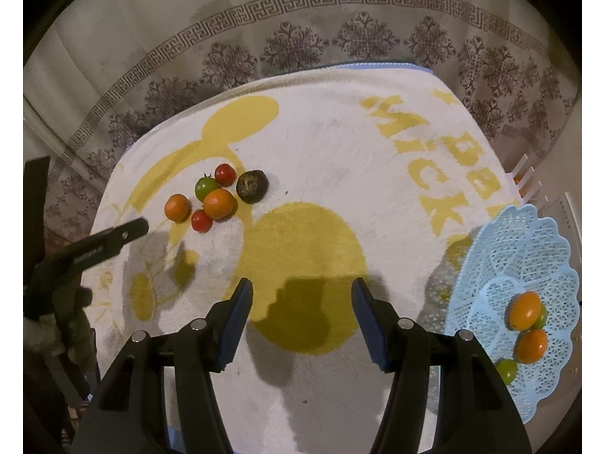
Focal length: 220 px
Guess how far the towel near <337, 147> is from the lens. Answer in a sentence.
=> From the viewpoint of this photo, the towel near <337, 147> is 9.8 inches away.
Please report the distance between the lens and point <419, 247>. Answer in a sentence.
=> The distance between the lens and point <419, 247> is 7.2 inches.
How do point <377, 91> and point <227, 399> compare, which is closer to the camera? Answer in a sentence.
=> Checking point <377, 91> against point <227, 399>, the one with less depth is point <227, 399>.
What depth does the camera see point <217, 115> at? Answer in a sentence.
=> Measured from the camera, point <217, 115> is 13.9 inches away.
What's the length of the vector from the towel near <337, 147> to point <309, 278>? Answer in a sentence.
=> The vector from the towel near <337, 147> to point <309, 278> has a length of 6.3 inches.
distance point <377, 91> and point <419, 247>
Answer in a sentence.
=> As the crow flies, point <377, 91> to point <419, 247> is 9.5 inches.
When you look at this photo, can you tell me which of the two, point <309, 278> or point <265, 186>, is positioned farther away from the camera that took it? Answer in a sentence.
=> Between point <309, 278> and point <265, 186>, the greater distance from the camera belongs to point <265, 186>.
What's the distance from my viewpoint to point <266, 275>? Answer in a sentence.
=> Measured from the camera, point <266, 275> is 8.4 inches away.
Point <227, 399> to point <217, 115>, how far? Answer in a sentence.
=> The vector from point <227, 399> to point <217, 115> has a length of 17.8 inches.
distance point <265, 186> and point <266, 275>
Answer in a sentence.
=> The Euclidean distance from point <265, 186> to point <266, 275> measures 4.0 inches.
